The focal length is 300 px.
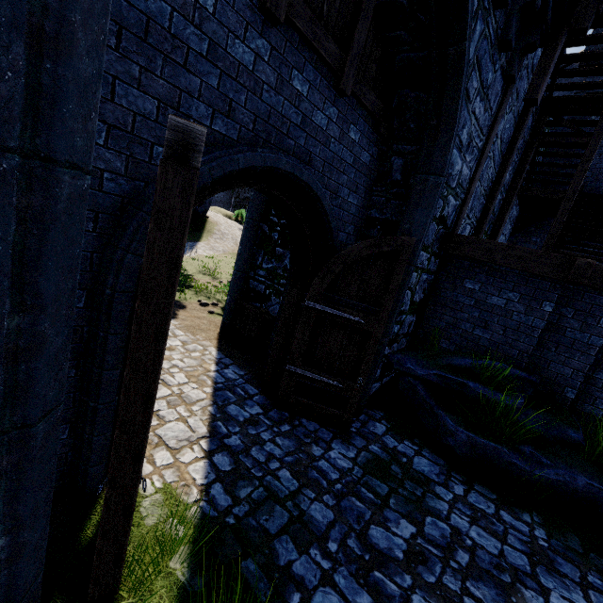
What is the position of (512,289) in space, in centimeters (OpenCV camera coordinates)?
(445, -25, 637)

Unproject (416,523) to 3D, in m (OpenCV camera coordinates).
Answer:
(1.46, 2.80, 3.80)

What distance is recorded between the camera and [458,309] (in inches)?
275

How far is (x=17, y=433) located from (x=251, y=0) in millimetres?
3892

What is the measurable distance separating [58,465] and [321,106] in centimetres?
508

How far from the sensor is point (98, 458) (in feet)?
9.85

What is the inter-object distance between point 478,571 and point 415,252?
4.19 meters

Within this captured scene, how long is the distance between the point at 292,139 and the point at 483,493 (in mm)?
5706

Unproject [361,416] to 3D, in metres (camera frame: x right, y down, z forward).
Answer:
(1.17, 2.25, 5.88)

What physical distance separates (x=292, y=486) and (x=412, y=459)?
2.20m

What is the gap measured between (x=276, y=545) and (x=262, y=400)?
2.63m

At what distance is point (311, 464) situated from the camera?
441 centimetres

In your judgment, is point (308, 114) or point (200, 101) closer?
point (200, 101)

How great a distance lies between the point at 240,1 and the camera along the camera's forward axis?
2783mm

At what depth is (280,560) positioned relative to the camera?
119 inches

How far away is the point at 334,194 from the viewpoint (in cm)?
481

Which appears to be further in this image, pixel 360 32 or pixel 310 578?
pixel 360 32

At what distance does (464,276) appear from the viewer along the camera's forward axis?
693 centimetres

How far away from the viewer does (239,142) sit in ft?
10.7

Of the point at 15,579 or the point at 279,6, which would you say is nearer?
the point at 15,579

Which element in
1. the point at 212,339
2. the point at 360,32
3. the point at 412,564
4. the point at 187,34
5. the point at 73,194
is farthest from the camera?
the point at 212,339

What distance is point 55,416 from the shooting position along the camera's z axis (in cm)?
179

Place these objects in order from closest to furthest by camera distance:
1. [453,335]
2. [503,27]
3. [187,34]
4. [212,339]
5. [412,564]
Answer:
[187,34] < [412,564] < [503,27] < [453,335] < [212,339]
